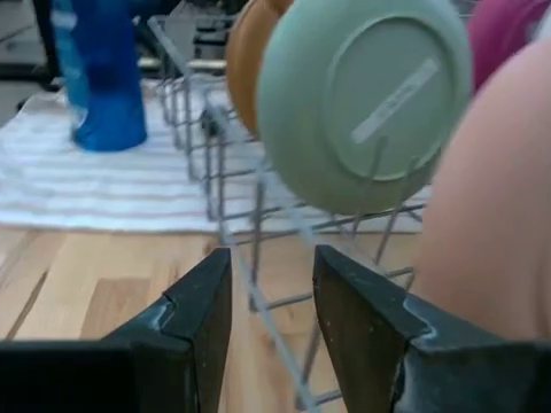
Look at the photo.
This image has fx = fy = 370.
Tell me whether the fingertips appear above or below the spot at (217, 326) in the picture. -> above
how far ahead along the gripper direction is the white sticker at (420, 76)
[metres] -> 0.201
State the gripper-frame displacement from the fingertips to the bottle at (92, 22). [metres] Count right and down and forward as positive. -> [-0.177, -0.101, 0.362]
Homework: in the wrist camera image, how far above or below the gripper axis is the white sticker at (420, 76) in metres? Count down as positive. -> -0.048
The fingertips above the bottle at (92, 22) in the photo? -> no
